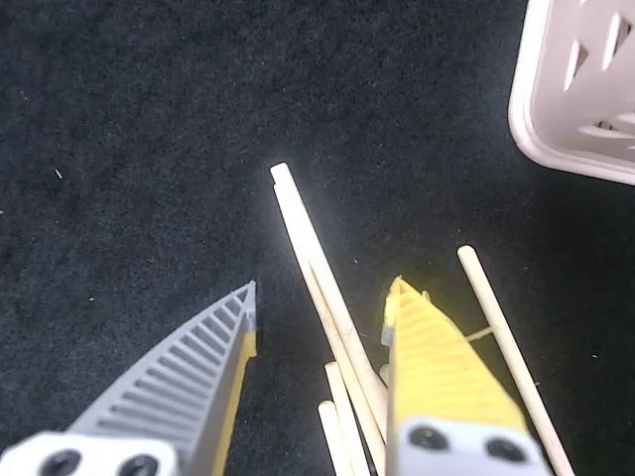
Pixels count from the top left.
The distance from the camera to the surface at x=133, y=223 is 0.158 metres.
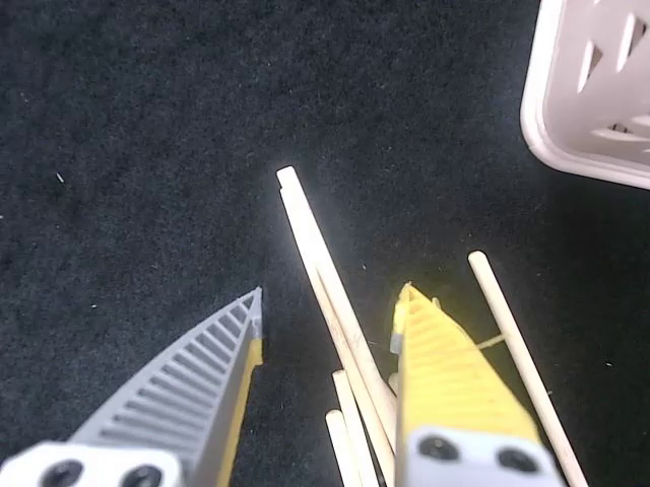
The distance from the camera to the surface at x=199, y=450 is 0.082 metres.
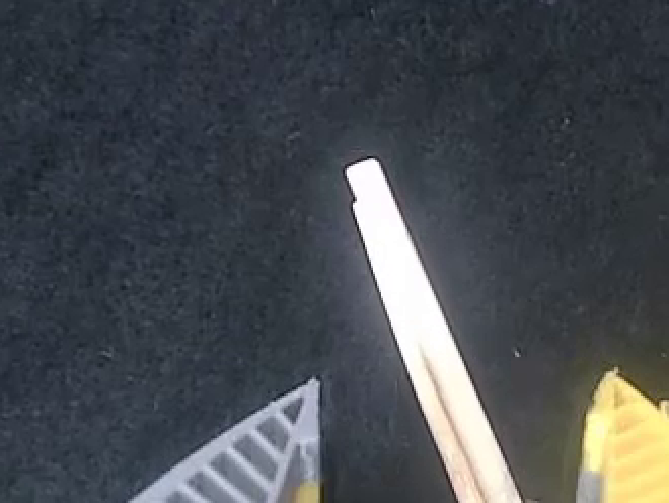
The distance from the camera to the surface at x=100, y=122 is 0.168 metres.
